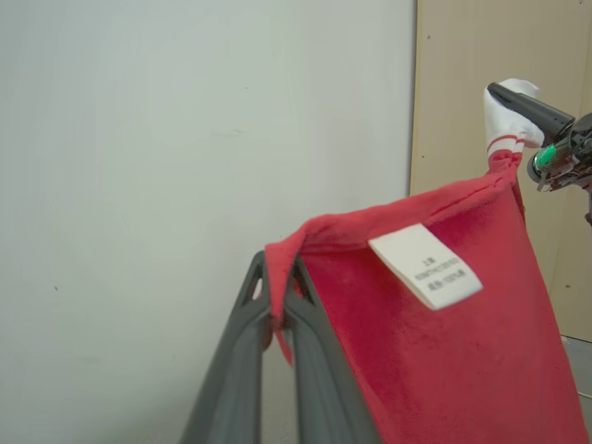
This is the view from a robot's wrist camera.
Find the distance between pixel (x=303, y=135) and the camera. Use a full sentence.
The scene depth at pixel (x=303, y=135) is 91.1 cm.
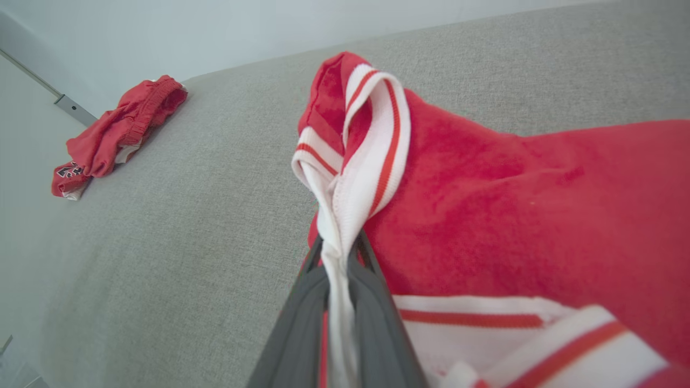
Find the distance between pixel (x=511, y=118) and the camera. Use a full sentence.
The scene depth at pixel (x=511, y=118) is 15.1 cm.
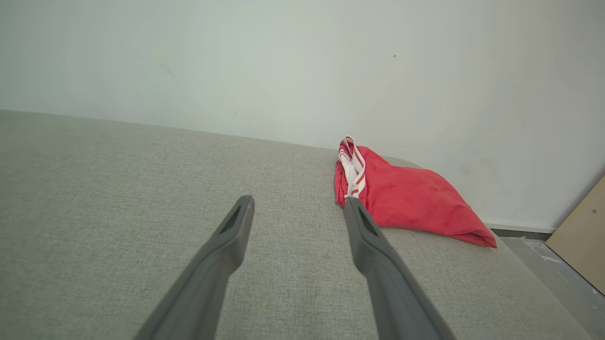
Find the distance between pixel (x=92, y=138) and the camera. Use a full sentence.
The scene depth at pixel (x=92, y=138) is 34.5 cm.
